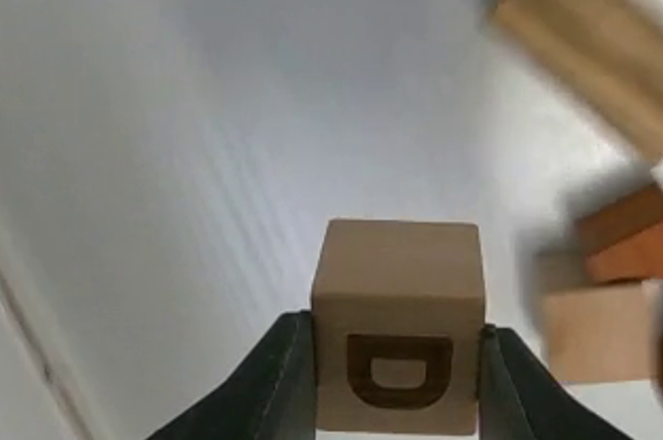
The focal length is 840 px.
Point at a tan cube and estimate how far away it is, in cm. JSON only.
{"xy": [399, 290], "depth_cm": 13.9}
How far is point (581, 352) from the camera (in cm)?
23.3
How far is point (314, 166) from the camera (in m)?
0.252
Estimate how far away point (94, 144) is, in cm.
25.5
